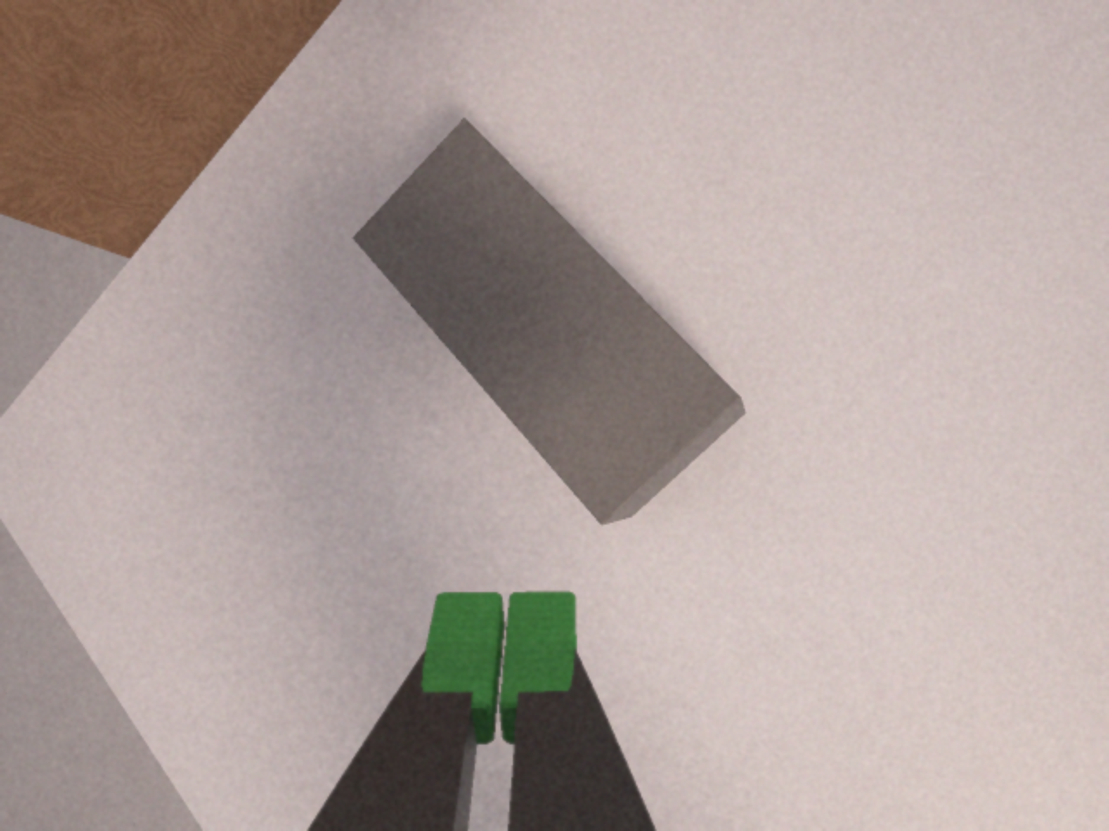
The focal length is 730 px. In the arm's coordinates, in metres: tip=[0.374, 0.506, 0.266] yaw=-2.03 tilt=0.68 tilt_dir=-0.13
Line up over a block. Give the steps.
Block: at (548, 328)
Where the gripper would land, going straight down: (664, 529)
Error right in the picture ~ -0.028 m
Error up in the picture ~ 0.068 m
Picture right, in the arm's axes = (cos(yaw), sin(yaw)) = (cos(-2.03), sin(-2.03)) = (-0.443, -0.896)
Picture up, in the arm's axes = (-sin(yaw), cos(yaw)) = (0.896, -0.443)
Move = error right * picture right + error up * picture up = -0.028 * (-0.443, -0.896) + 0.068 * (0.896, -0.443) = (0.073, -0.005) m
Target = tip + move = (0.374, 0.506) + (0.073, -0.005) = (0.447, 0.501) m
Distance to move = sqrt(0.073**2 + (-0.005)**2) = 0.073 m
Lined up before the move (within 0.02 m)? 0.073 >= 0.02, so no
